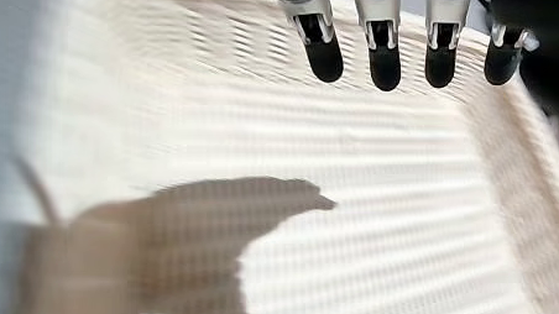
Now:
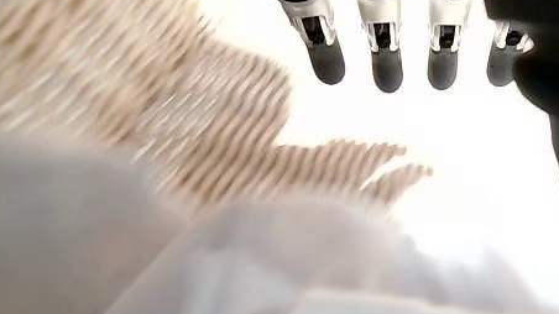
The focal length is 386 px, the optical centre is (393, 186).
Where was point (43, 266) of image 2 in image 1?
out of view
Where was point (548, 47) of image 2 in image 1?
on the gripper
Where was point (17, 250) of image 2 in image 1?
out of view
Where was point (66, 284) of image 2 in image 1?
out of view
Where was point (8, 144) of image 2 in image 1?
out of view
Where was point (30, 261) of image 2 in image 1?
out of view
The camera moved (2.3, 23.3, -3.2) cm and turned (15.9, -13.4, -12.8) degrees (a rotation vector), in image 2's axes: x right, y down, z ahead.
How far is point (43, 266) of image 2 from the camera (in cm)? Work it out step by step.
In image 1: out of view, so can't triangulate
Estimated depth ≈ 14.3 cm
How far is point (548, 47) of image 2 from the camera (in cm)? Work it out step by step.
In image 1: it moves with the camera, so can't triangulate
Estimated depth ≈ 6.1 cm
